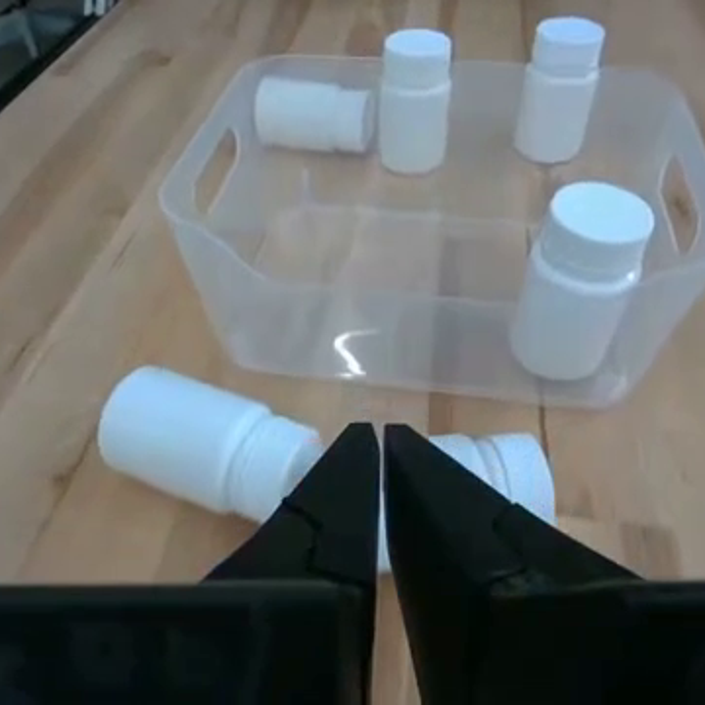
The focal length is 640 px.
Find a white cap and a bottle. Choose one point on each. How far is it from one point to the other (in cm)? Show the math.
White cap: pixel (416, 47), depth ≈ 33.6 cm
Bottle: pixel (584, 261), depth ≈ 22.0 cm
Offset across the image ≈ 13.6 cm
Depth offset = 33.6 − 22.0 = 11.6 cm
Distance = √(offset across the image² + depth offset²) = √(13.6² + 11.6²) = 17.9 cm
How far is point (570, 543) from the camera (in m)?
0.067
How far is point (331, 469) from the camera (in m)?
0.086
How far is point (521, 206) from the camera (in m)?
0.353
